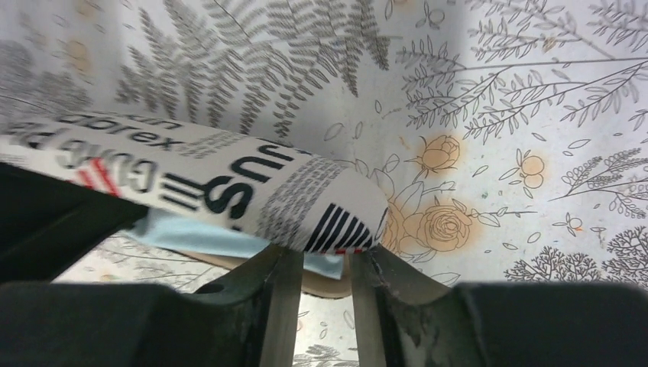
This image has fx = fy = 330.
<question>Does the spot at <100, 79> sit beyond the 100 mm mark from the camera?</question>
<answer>Yes.</answer>
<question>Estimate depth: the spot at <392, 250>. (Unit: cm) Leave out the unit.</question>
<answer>18</answer>
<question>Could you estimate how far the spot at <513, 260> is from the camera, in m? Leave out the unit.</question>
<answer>0.17</answer>
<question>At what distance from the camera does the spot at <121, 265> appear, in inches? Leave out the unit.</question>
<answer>9</answer>
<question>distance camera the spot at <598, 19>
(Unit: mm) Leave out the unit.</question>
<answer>143</answer>
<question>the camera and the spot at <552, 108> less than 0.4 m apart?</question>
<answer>Yes.</answer>
